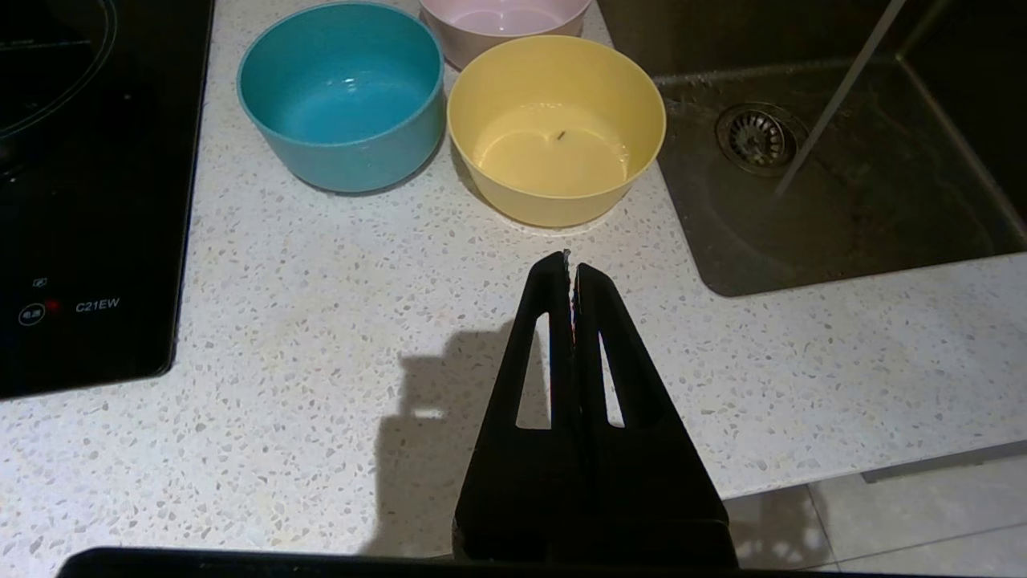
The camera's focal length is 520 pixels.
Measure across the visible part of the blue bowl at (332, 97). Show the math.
True size ≈ 11.1 cm
Edge pixels: (239, 100), (442, 94)
Size in pixels = √((442 − 239)² + (100 − 94)²) = 203 px
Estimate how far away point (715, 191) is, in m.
0.332
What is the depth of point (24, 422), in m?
0.257
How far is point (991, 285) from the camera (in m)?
0.301
